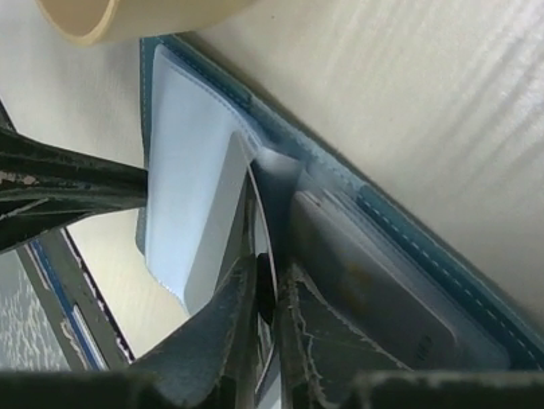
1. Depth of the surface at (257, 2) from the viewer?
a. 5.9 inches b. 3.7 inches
a
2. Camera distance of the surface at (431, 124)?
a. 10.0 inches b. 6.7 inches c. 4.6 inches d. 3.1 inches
c
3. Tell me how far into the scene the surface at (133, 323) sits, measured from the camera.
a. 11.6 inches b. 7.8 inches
a
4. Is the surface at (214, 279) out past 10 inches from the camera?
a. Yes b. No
b
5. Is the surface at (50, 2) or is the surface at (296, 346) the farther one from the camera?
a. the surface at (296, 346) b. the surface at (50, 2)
b
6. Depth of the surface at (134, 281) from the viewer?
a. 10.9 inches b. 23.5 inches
a
